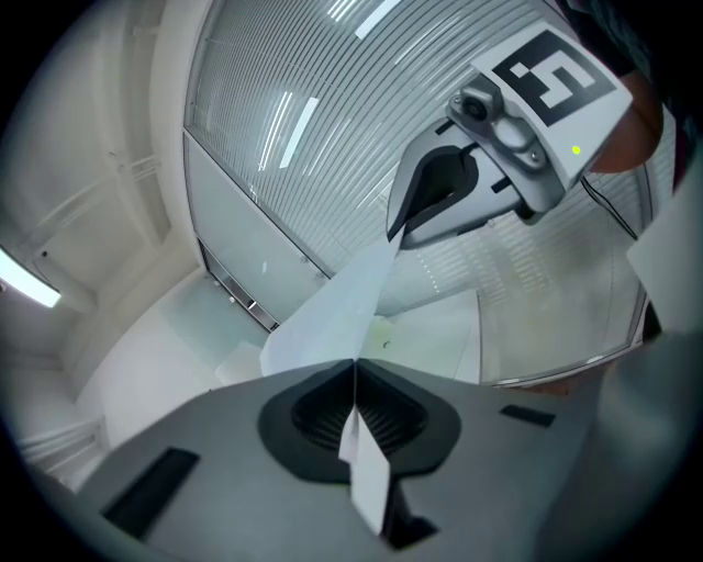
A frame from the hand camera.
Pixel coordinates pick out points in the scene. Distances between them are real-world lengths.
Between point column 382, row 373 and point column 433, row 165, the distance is 6 in.
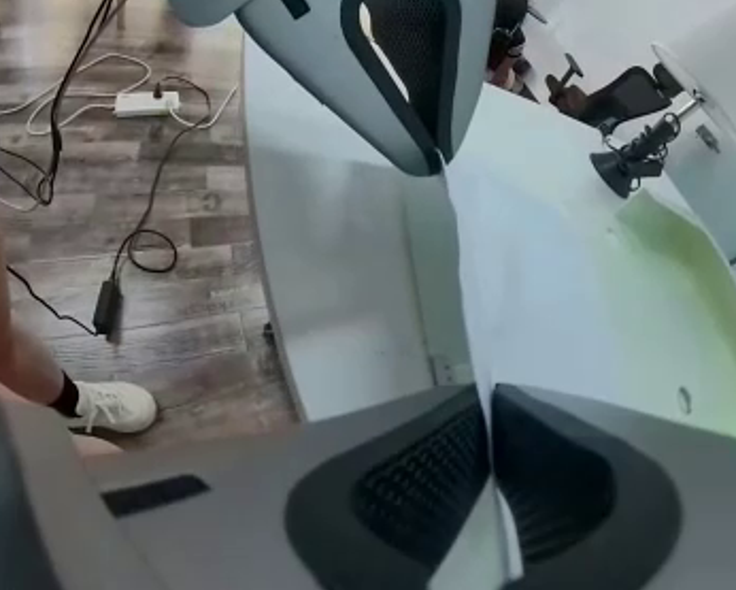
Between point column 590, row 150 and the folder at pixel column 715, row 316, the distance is 14 in.
